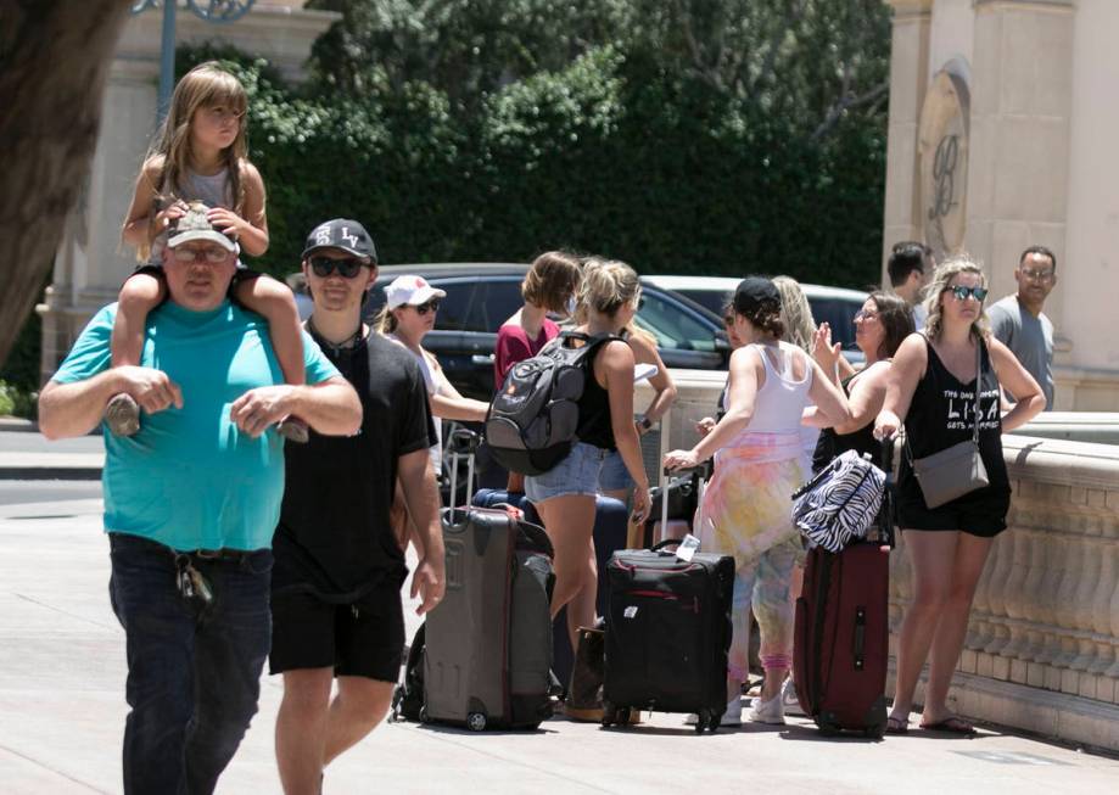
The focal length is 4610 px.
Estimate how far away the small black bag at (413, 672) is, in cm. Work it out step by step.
Edge pixels: (420, 625), (418, 721)
True span ≈ 35.0 cm
Span in the image = √((420 − 418)² + (721 − 625)²) = 96 px
Distance = focal length × true span ÷ span in the image = 4610 × 35.0 ÷ 96 = 1680.7 cm
